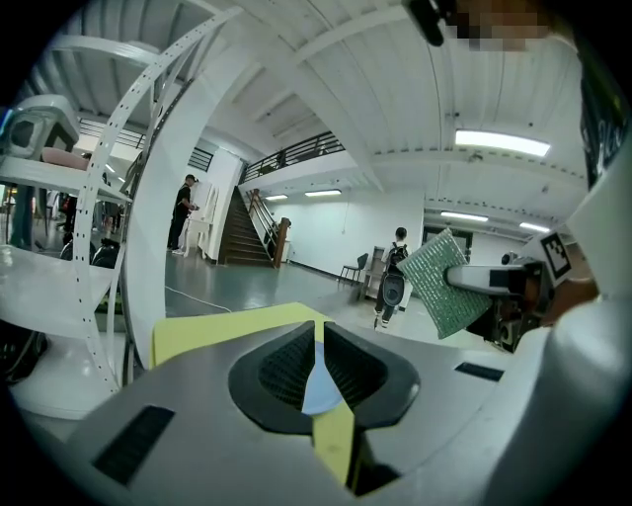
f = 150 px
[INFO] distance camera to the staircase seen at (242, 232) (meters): 3.65
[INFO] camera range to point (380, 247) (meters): 3.45
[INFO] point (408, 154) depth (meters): 2.02
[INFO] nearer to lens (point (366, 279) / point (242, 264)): point (242, 264)
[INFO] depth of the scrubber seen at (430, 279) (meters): 0.16
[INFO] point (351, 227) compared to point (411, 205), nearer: point (411, 205)
